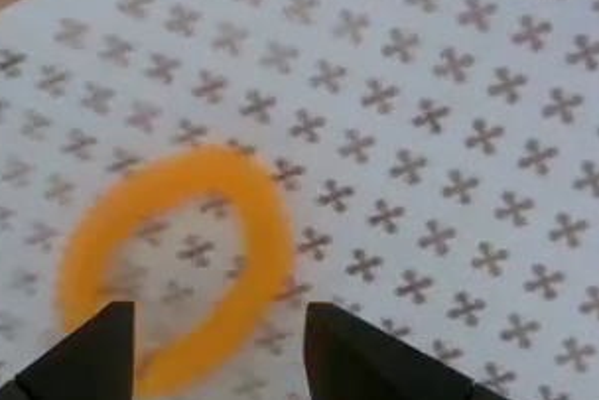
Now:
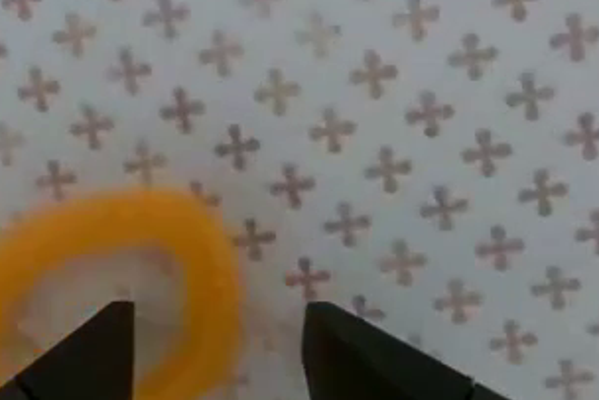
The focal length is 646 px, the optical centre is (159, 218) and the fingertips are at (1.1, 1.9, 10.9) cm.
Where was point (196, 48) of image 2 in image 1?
[211, 39]
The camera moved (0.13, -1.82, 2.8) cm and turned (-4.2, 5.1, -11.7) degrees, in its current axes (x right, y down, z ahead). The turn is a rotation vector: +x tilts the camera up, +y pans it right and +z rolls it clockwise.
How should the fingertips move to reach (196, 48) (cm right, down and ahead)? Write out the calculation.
In image 1: (211, 39)
Lens distortion: small
Without the rotation = (211, 39) rotated by (4.2, -5.1, 11.7) degrees = (195, -3)
Parallax in y = -3 - 48 = -51 px
Pixels from centre = -3 - 218 = -221 px
Depth = (focal length * move down - pixels from centre * move ahead) / parallax = (646 * (-1.82) - (-221) * 2.8) / (-51) = (-1175.72 - (-618.8)) / (-51) = -556.92 / (-51) = 10.9 cm
Right of the camera = (x - centre x) * depth / focal length = (196 - 159) * 10.9 / 646 = 0.6 cm
Down from the camera = (y - centre y) * depth / focal length = (48 - 218) * 10.9 / 646 = -2.9 cm
Offset = (right, down, depth) - fingertips = (0.6, -2.9, 10.9) - (1.1, 1.9, 10.9) = (-0.5, -4.8, 0.0) cm
Between the fingers? no
